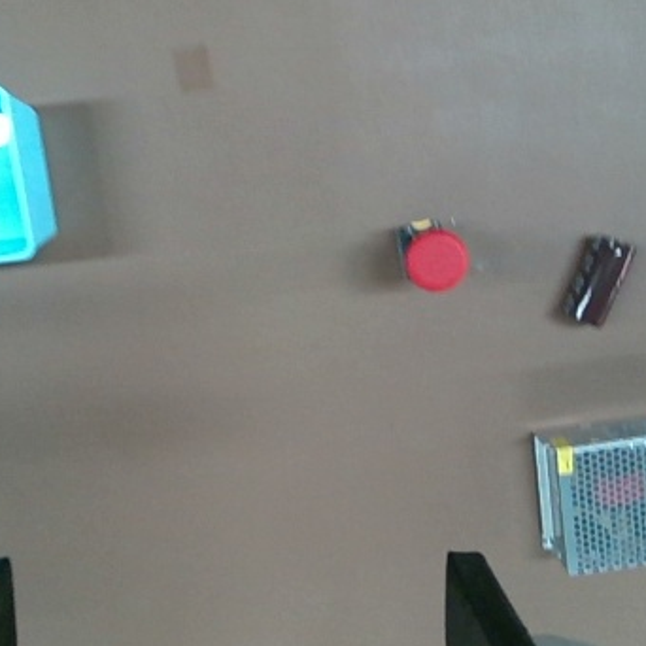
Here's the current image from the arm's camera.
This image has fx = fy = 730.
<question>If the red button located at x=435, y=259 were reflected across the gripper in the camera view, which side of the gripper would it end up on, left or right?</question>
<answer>Left</answer>
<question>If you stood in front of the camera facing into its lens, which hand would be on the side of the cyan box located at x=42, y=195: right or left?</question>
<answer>Right</answer>
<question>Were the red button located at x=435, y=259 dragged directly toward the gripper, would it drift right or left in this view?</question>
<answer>Left</answer>
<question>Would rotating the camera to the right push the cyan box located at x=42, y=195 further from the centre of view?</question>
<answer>Yes</answer>
